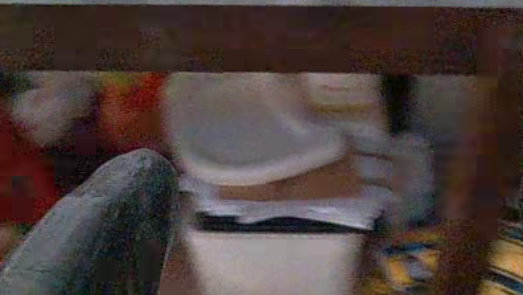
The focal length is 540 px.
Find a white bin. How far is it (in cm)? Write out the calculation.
Location: (288, 267)
Edge pixels: (191, 263), (355, 270)
Size in pixels = sqrt((355 - 191)^2 + (270 - 263)^2) = 164 px
Real size: about 29.1 cm
Depth = focal length * real size / size in pixels = 540 * 29.1 / 164 = 95.8 cm
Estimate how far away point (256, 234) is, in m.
0.892
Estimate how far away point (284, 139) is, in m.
0.953
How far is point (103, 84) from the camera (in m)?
1.046
